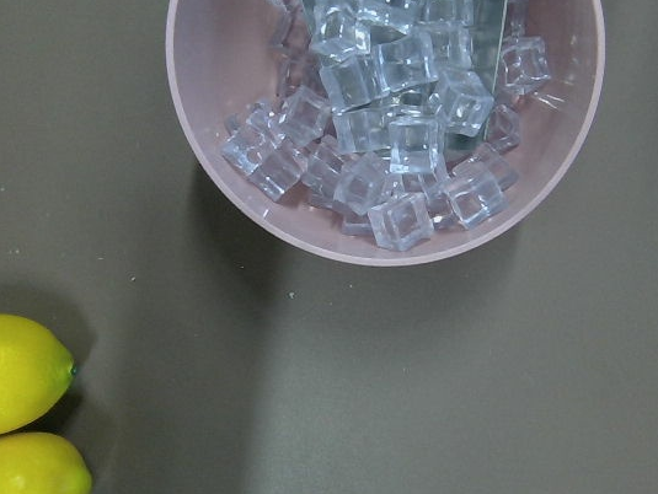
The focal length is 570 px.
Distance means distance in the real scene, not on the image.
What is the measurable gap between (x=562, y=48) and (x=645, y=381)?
0.215 m

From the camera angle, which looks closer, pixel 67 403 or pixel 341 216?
pixel 341 216

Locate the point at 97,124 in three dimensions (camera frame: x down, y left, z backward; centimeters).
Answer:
(-7.6, 14.4, -35.9)

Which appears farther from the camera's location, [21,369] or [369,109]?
[21,369]

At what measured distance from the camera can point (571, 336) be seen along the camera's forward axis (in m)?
0.354

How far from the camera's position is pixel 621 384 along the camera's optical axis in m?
0.354

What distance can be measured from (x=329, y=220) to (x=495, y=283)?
0.117 meters

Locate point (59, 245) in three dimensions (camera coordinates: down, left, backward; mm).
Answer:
(-1, 168, -362)

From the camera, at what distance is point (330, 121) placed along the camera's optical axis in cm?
29.8

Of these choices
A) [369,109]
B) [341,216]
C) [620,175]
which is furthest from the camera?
[620,175]

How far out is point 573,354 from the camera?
0.354 m

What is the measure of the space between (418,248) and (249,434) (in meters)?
0.173

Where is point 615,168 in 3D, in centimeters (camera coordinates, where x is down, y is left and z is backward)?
(-4.9, -18.0, -35.0)

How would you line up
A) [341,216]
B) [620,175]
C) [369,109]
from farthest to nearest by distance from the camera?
[620,175] > [341,216] > [369,109]

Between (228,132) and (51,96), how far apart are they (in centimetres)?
13.7

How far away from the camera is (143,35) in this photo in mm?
357

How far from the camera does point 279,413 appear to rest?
36.0 cm

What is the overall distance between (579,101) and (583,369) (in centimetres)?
17.5

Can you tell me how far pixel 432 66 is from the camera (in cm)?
26.7

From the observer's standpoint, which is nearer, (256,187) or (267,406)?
(256,187)

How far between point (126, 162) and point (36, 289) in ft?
0.318

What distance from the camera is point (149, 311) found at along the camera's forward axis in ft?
1.186

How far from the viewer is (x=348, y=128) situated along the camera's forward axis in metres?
0.276
